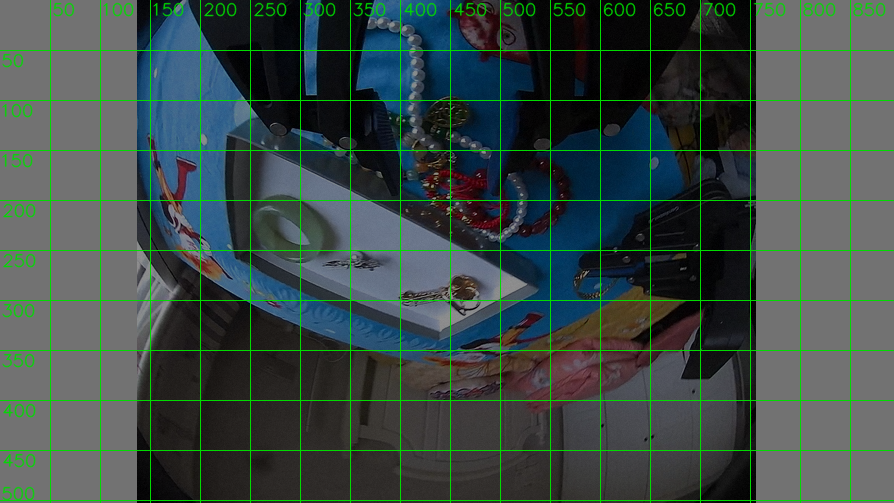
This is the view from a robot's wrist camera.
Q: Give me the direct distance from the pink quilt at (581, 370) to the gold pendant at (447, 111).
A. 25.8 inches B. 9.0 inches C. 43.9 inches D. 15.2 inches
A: C
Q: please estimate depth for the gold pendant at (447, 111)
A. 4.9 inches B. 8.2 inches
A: A
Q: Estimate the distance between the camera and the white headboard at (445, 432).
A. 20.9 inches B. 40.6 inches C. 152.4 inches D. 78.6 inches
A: B
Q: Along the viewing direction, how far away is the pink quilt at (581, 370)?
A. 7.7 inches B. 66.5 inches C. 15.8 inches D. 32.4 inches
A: D
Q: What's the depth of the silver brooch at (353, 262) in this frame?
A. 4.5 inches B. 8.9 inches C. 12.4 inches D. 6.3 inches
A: B
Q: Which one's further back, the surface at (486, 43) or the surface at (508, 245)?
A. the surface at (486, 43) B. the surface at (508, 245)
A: B
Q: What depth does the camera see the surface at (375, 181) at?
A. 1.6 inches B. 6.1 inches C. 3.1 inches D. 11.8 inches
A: B
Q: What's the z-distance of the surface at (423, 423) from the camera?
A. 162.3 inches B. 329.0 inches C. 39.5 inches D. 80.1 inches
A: C
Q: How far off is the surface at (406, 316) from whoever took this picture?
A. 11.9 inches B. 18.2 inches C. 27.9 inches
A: A
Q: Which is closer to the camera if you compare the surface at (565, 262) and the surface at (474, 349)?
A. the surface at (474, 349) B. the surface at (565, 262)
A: B
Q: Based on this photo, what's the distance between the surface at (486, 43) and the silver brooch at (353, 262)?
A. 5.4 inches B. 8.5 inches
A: B
